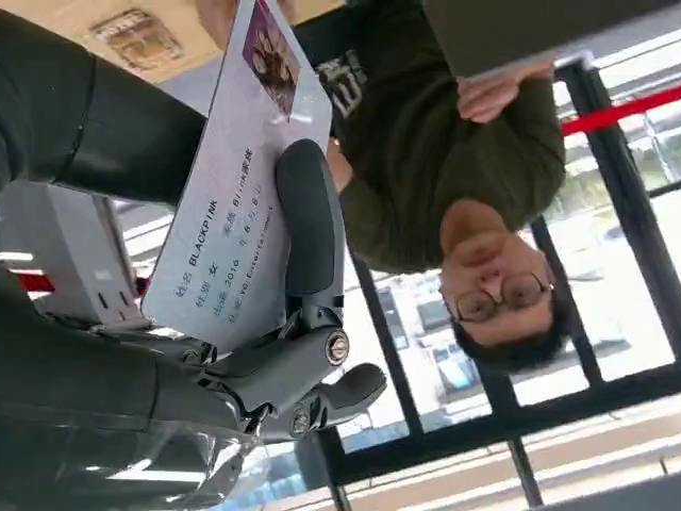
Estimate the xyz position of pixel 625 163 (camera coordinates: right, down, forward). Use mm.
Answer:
(1628, -529, 2767)

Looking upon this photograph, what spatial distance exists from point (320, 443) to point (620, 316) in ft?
6.597

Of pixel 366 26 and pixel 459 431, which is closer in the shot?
pixel 366 26

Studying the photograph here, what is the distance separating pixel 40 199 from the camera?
1.080m

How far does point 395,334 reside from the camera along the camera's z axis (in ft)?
10.239

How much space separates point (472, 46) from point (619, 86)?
3201 millimetres

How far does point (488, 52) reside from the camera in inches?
9.98

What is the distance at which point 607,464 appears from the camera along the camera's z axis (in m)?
2.814

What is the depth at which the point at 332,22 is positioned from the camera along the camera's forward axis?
810 mm

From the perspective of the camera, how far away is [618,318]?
281.0cm

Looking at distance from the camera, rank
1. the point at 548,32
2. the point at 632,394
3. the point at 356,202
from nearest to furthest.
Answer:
1. the point at 548,32
2. the point at 356,202
3. the point at 632,394

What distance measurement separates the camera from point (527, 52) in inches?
9.91

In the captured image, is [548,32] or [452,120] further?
[452,120]

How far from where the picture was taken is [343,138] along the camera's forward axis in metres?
0.910

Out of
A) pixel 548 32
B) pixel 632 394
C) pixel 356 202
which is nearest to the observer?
pixel 548 32

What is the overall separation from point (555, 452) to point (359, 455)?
3.938 feet

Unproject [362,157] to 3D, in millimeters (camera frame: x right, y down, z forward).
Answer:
(40, -187, 881)

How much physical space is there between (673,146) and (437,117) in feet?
8.730

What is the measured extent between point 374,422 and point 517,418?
2.906ft

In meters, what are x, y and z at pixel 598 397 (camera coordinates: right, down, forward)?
(1.500, 0.832, 2.793)

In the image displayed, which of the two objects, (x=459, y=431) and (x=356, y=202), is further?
(x=459, y=431)

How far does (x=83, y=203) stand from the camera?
1.226 metres

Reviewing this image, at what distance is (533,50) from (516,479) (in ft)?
10.685
